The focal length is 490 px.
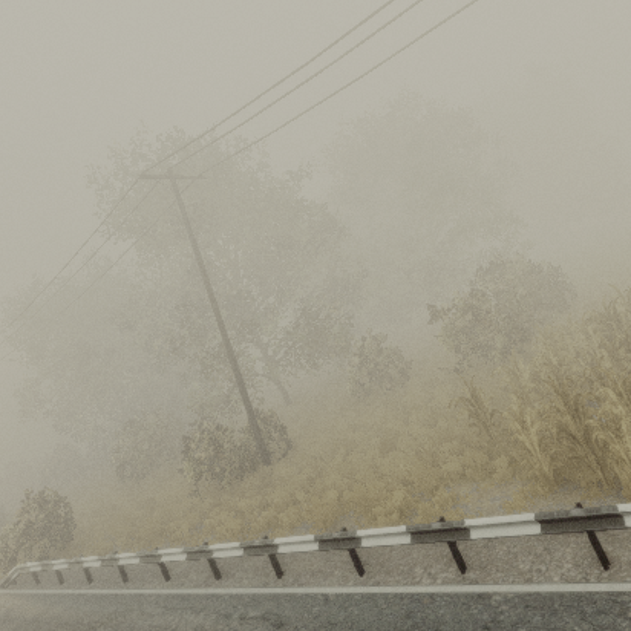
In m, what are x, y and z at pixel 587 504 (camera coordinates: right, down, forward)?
(4.38, 3.03, 8.43)

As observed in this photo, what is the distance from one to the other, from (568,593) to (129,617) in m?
9.11

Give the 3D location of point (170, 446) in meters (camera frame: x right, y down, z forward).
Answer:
(-8.70, 7.70, 29.28)

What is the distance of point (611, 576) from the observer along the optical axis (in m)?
6.68

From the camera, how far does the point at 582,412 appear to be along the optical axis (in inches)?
333

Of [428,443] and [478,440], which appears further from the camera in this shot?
[428,443]

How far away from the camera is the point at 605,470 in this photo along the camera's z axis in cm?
852

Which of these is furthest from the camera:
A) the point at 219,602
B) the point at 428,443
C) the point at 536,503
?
the point at 428,443

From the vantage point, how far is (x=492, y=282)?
70.3ft

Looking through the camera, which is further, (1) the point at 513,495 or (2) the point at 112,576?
(2) the point at 112,576

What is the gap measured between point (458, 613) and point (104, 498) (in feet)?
78.3

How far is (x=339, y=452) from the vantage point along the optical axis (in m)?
16.0

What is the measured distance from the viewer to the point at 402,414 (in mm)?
17384

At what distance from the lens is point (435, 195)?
31440 millimetres

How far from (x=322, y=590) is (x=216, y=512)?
270 inches

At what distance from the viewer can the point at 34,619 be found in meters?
13.4

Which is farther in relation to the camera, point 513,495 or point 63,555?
point 63,555

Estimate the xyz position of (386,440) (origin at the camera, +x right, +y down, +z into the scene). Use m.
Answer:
(2.00, 3.54, 14.50)

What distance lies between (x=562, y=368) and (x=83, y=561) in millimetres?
13992

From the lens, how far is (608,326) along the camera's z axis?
13125 mm

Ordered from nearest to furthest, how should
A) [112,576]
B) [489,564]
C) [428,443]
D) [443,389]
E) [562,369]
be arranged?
[489,564] → [562,369] → [428,443] → [112,576] → [443,389]
